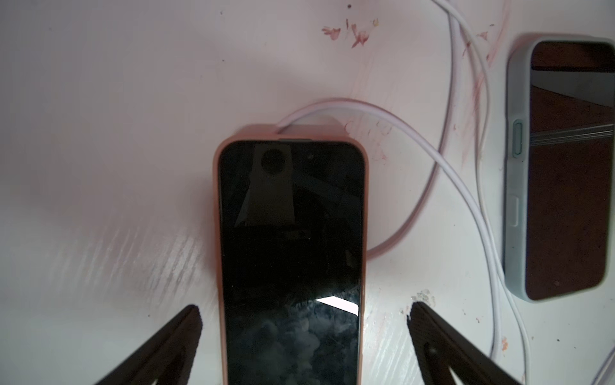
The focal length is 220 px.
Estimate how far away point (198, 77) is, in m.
0.105
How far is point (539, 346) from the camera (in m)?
0.160
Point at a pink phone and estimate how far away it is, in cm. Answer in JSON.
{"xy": [289, 249], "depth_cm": 11.0}
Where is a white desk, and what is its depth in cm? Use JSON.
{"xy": [100, 167], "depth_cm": 10.1}
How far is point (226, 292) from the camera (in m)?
0.107
